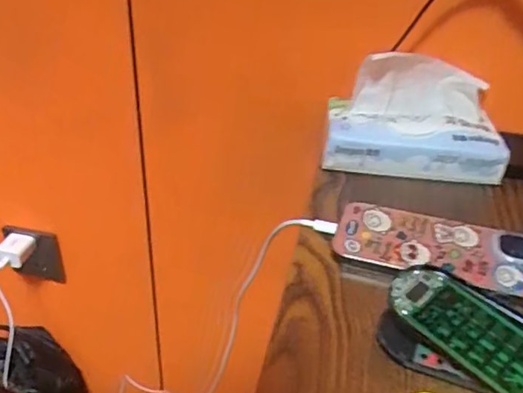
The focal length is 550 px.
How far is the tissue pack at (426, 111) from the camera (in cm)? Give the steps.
Endpoints: (322, 155), (510, 155)
Actual size ≈ 15.9 cm
Size in the image = 510 - 322 = 188 px
Depth = focal length · actual size / size in the image = 550 · 15.9 / 188 = 46.5 cm
